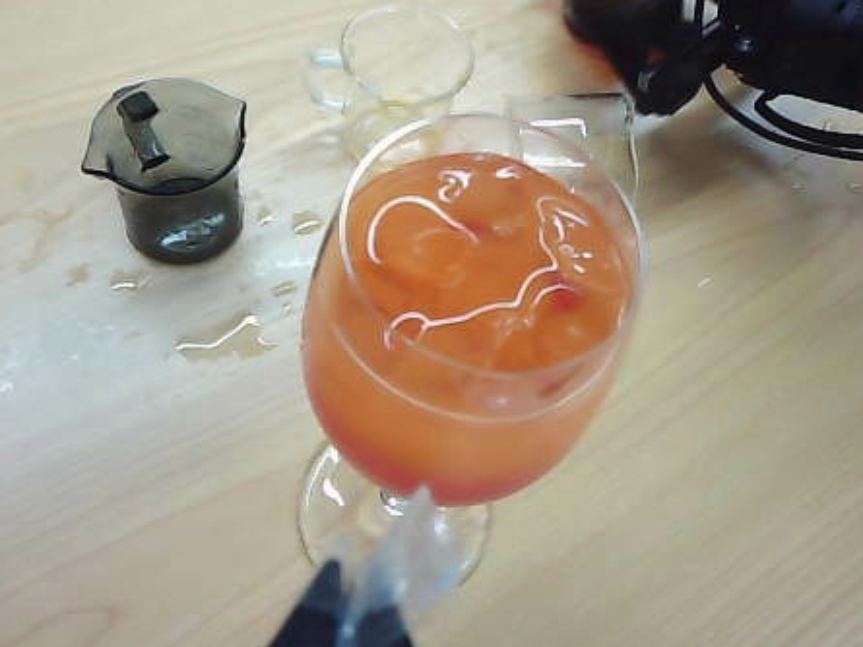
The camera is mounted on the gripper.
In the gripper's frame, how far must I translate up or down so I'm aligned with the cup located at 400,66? down: 66 millimetres
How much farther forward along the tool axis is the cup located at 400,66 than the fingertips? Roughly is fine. 396 millimetres
